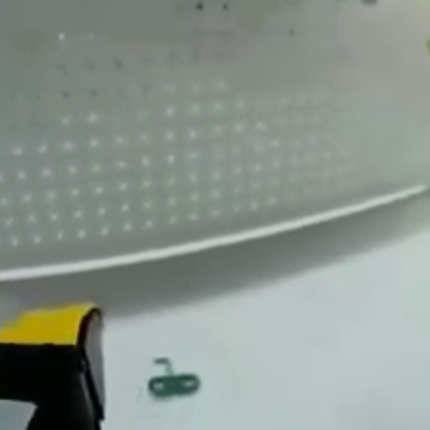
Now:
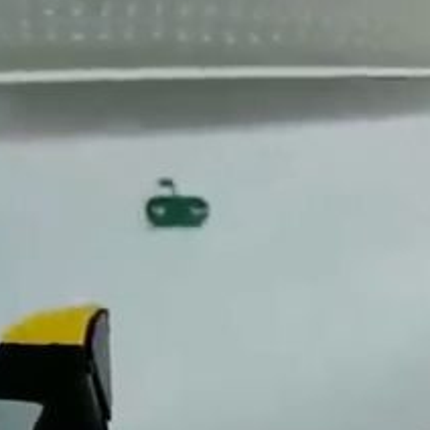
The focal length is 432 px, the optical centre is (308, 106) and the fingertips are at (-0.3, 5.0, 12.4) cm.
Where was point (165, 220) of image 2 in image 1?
[165, 392]
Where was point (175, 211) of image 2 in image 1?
[171, 386]
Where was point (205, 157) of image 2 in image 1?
[193, 330]
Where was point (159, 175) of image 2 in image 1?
[154, 356]
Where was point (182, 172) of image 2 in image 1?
[174, 349]
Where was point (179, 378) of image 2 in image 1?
out of view
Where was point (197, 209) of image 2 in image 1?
[190, 382]
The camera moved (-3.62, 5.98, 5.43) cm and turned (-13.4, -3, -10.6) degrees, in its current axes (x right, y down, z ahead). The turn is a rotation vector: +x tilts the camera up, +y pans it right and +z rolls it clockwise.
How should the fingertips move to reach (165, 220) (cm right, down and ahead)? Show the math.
In image 1: (165, 392)
Lens distortion: too large to triangulate
Depth ≈ 27.7 cm
Right of the camera ≈ -9.8 cm
Down from the camera ≈ 7.8 cm
Offset = (right, down, depth) - fingertips = (-9.8, 7.8, 27.7) - (-0.3, 5.0, 12.4) = (-9.5, 2.8, 15.3) cm
Between the fingers? no
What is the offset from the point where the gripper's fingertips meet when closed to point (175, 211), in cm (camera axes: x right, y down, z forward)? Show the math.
In image 1: (171, 386)
Lens distortion: too large to triangulate
Depth ≈ 27.8 cm
Right of the camera ≈ -9.1 cm
Down from the camera ≈ 7.2 cm
Offset = (right, down, depth) - fingertips = (-9.1, 7.2, 27.8) - (-0.3, 5.0, 12.4) = (-8.8, 2.2, 15.4) cm
Between the fingers? no
